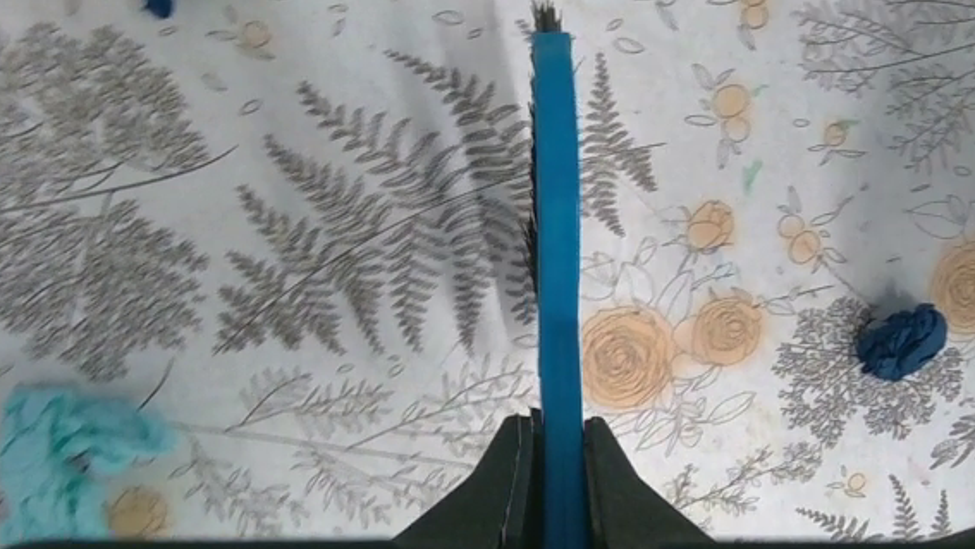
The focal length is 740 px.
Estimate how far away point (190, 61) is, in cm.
22.1
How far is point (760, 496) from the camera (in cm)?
29.6
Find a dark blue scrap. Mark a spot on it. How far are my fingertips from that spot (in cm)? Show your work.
Where the fingertips would meet: pixel (561, 425), depth ≈ 14.9 cm
Dark blue scrap: pixel (900, 345), depth ≈ 27.8 cm
Forward = object depth - fingertip depth = 27.8 - 14.9 = 12.9 cm
Right of the fingertips ≈ 12.6 cm
Down from the fingertips ≈ -1.4 cm
Straight-line distance = √(forward² + right² + down²) = √(12.9² + 12.6² + (-1.4)²) = 18.1 cm
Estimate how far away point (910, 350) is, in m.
0.28
